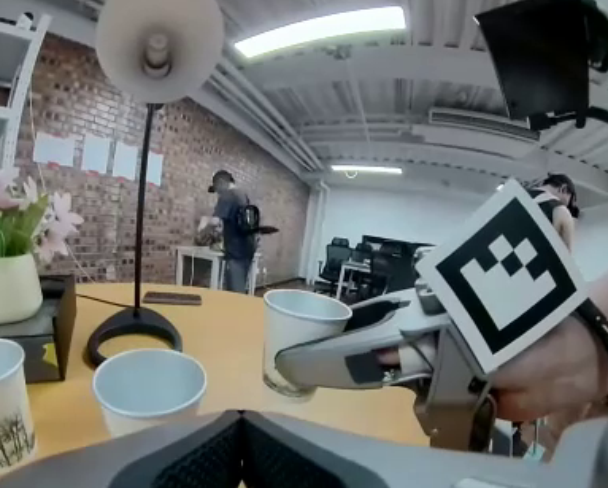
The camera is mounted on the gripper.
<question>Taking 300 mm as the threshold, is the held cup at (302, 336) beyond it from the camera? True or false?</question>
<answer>False</answer>
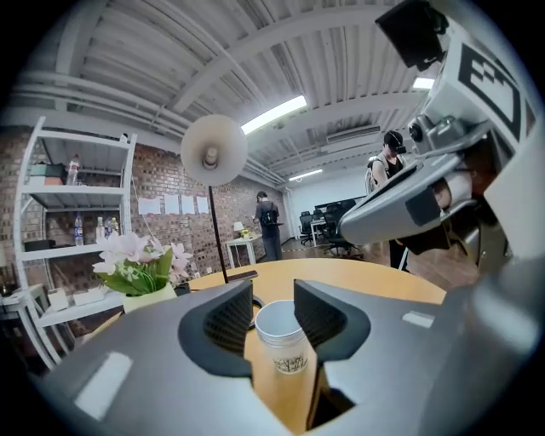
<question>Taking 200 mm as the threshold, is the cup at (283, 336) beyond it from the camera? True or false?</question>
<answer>False</answer>
